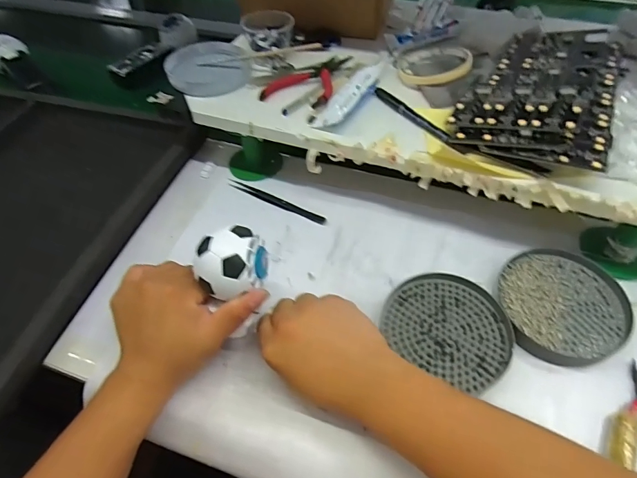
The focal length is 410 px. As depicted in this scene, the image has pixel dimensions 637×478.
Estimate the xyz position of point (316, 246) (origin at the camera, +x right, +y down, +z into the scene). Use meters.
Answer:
(-0.003, 0.009, 0.451)

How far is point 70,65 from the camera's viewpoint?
0.958m

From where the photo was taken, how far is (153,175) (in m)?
0.487

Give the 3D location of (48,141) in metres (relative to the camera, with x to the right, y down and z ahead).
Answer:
(-0.464, -0.168, 0.713)

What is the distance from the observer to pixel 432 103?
46.4cm

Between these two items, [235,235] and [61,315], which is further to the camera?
[61,315]

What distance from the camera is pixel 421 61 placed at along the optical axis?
521 millimetres

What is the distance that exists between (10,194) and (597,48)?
33.32 inches

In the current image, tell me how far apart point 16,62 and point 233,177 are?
52.6cm

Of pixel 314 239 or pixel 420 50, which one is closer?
pixel 314 239

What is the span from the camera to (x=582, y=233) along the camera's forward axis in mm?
444

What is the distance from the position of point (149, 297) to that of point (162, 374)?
6.1cm

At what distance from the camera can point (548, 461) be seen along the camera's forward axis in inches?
8.87

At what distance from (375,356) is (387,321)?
8.4cm

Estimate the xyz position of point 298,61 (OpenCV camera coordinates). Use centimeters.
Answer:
(-2.6, -23.2, 54.3)

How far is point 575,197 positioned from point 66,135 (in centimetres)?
79.9

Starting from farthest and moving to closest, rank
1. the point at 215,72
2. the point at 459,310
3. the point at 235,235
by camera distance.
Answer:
the point at 215,72
the point at 459,310
the point at 235,235

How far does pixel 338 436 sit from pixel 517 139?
30.4 cm

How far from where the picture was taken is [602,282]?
15.63 inches

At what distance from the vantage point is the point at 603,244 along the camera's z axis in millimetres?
426

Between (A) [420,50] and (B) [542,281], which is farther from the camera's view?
(A) [420,50]

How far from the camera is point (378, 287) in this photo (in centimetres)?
41.1

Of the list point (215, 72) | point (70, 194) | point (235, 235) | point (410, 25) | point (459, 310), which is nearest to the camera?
point (235, 235)
